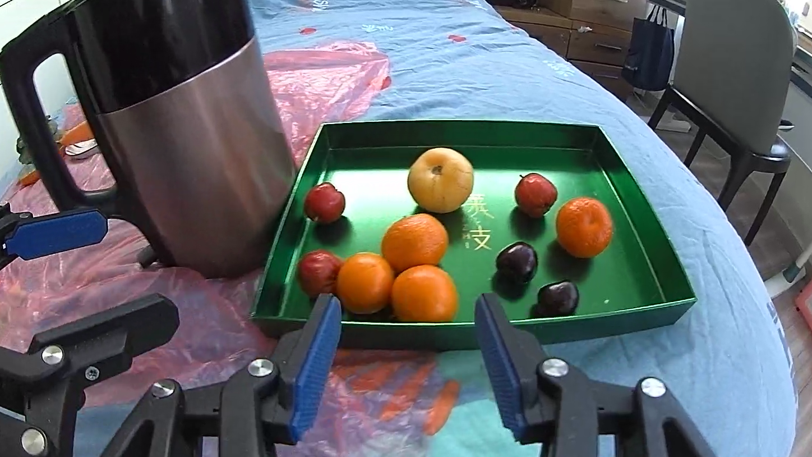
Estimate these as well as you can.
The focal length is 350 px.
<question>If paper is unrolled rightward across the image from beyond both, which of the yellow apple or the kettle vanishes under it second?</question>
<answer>the yellow apple</answer>
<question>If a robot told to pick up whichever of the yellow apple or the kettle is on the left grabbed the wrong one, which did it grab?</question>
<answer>the yellow apple</answer>
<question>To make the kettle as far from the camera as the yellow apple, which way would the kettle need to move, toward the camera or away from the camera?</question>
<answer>away from the camera</answer>
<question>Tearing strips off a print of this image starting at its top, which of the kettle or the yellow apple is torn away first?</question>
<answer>the kettle</answer>
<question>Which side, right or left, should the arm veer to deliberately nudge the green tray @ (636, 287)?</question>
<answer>right</answer>
